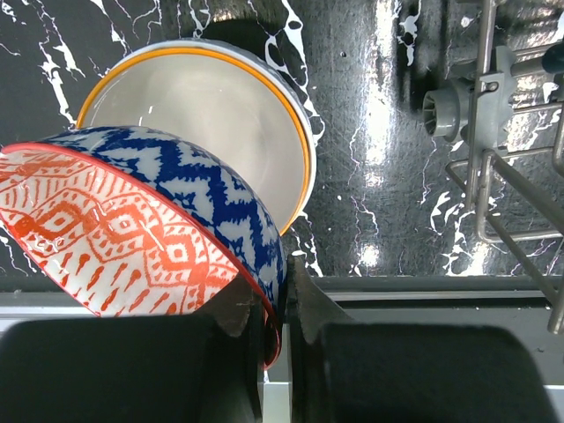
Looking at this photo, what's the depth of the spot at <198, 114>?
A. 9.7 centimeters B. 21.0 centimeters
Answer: B
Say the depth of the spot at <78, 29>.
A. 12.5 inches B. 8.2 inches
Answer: B
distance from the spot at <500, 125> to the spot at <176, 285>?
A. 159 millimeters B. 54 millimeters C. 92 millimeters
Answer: A
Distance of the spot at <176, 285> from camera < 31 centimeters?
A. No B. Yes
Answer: B
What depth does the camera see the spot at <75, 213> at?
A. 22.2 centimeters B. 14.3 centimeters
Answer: B
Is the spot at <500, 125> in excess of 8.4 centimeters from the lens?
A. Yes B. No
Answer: A
